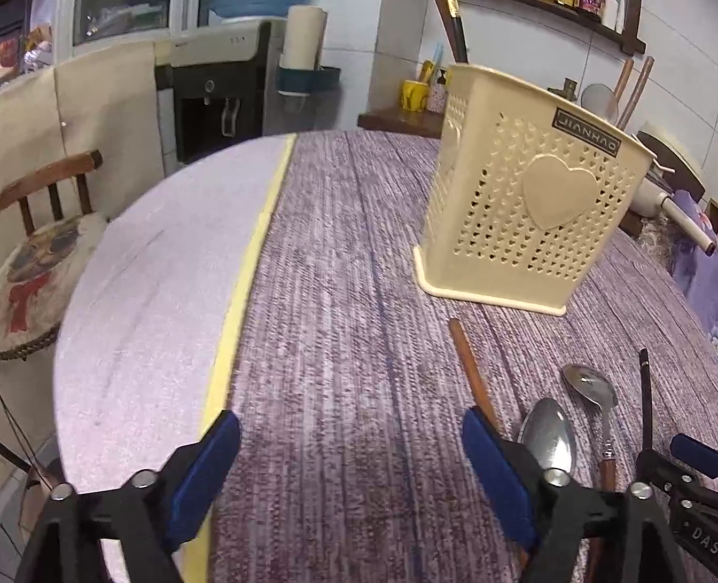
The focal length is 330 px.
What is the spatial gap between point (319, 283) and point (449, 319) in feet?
0.297

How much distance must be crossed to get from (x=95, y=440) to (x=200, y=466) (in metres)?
0.103

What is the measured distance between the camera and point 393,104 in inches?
37.53

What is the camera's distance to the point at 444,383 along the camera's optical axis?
173 millimetres

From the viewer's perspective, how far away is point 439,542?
106 millimetres

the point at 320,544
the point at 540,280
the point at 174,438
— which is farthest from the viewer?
the point at 540,280

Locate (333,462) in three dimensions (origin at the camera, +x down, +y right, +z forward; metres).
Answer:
(0.076, -0.011, 0.131)

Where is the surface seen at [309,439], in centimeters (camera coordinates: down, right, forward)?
(6.8, -2.3, 13.9)

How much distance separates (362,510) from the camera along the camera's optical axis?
0.116 m

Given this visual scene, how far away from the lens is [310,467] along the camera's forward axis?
12.8 centimetres

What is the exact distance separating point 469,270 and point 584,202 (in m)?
0.095

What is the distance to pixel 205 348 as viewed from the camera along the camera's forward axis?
0.168 metres

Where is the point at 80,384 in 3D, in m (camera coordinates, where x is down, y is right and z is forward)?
(0.049, -0.161, 0.132)

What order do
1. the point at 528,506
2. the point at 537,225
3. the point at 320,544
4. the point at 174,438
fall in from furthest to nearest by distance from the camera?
the point at 537,225
the point at 174,438
the point at 320,544
the point at 528,506

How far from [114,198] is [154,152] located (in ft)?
0.579

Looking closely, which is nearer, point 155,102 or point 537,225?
point 537,225

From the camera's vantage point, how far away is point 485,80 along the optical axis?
132 mm

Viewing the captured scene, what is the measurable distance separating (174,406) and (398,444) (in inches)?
4.44

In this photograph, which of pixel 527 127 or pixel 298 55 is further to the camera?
pixel 298 55

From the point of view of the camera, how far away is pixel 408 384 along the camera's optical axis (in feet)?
0.556

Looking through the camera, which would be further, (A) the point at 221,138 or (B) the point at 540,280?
(A) the point at 221,138

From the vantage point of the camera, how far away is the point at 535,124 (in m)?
0.143

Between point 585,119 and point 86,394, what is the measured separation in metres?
0.319
